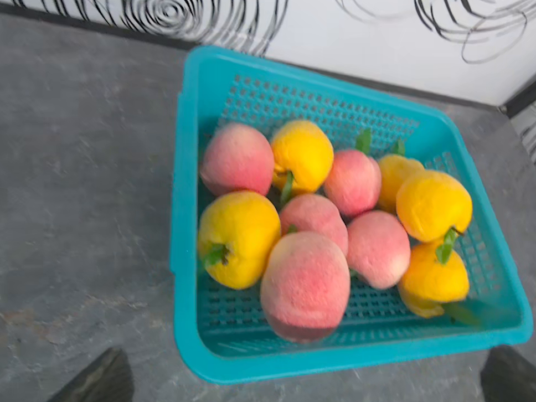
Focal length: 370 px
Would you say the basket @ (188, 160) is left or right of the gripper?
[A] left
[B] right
A
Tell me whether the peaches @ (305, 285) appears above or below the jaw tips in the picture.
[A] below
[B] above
B
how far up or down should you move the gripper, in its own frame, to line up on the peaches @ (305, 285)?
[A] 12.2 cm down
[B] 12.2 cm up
A
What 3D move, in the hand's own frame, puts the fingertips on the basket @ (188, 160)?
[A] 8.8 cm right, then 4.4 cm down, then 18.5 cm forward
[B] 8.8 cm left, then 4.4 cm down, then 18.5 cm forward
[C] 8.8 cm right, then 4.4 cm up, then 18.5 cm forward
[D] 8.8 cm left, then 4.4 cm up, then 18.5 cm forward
B
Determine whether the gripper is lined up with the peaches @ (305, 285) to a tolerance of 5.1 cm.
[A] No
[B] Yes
A
